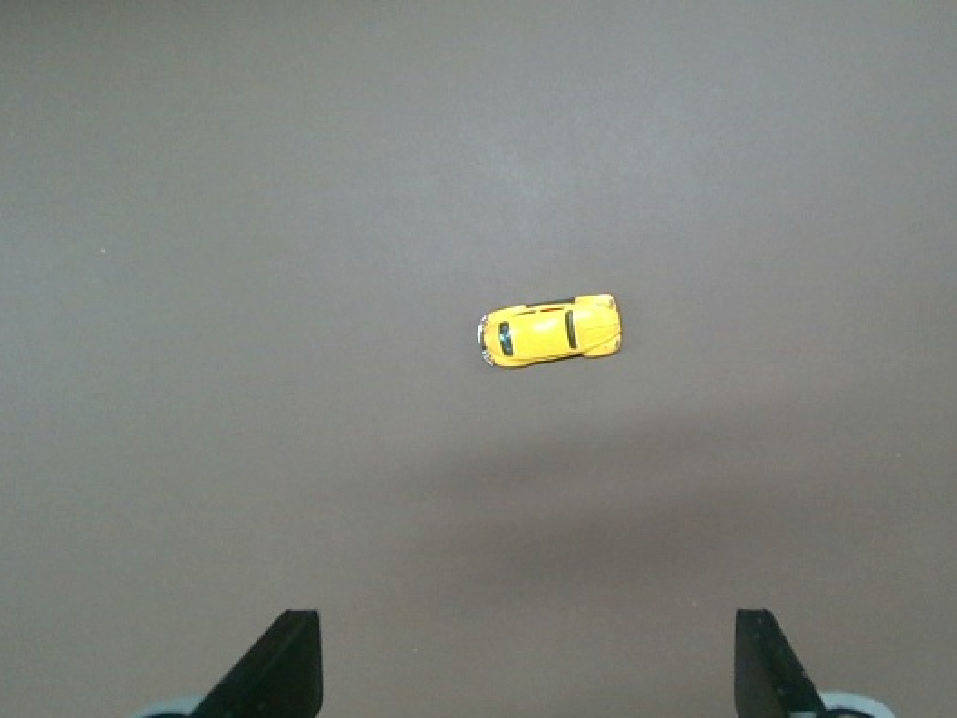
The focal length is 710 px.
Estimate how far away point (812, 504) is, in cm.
57.5
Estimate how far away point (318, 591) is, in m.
0.584
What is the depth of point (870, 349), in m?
0.563
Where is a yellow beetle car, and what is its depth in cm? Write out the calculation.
Position in the image: (526, 334)
Edges: (478, 340), (619, 322)
Size in pixels = √((619 - 478)² + (340 - 322)²) = 142 px
Real size ≈ 10.9 cm
Depth = focal length × real size / size in pixels = 710 × 10.9 / 142 = 54.5 cm
